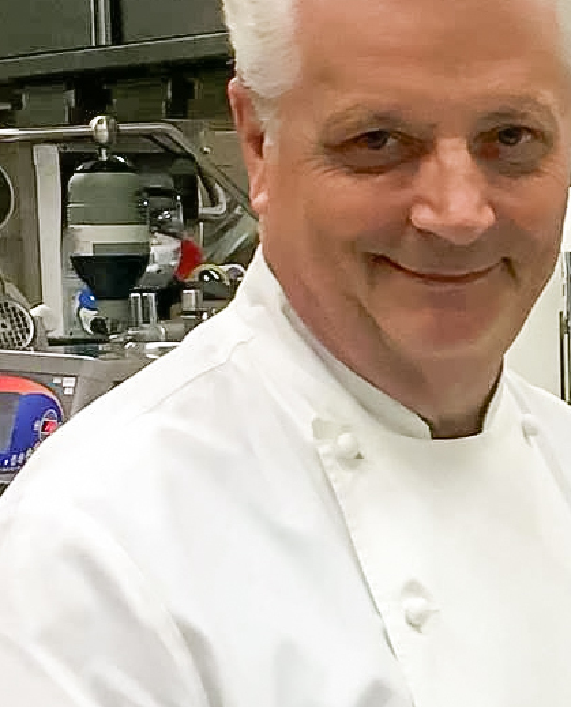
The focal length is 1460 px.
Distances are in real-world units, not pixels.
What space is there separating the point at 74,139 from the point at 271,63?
1.88 metres

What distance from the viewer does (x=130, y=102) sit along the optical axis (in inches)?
120

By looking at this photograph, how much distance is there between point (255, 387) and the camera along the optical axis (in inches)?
39.9

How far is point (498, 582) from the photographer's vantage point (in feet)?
3.41

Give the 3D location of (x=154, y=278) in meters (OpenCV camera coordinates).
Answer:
(-0.23, -0.13, 2.54)

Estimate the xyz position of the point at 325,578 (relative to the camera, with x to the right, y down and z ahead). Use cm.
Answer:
(3, 14, 95)

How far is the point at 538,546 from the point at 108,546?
0.36 metres

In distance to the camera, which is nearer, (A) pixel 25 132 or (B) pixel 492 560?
(B) pixel 492 560

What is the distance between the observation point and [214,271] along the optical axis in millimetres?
2606

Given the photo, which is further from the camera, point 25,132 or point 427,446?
point 25,132

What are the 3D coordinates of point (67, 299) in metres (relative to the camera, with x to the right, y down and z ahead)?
(-0.48, -0.12, 3.21)

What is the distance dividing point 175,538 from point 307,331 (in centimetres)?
20

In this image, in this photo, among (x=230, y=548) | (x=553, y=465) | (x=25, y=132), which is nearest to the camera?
(x=230, y=548)

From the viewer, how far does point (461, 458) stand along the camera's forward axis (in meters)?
1.08

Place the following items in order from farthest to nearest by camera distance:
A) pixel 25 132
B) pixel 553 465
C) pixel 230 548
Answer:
pixel 25 132 → pixel 553 465 → pixel 230 548

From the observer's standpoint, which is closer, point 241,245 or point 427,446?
point 427,446

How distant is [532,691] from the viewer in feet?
3.28

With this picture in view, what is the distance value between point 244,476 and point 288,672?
0.43 ft

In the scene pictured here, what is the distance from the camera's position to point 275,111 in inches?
37.8

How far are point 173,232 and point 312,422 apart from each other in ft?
5.45

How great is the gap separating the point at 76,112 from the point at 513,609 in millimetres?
2300

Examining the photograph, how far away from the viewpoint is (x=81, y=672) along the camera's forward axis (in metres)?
0.85

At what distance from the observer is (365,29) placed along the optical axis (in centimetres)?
90
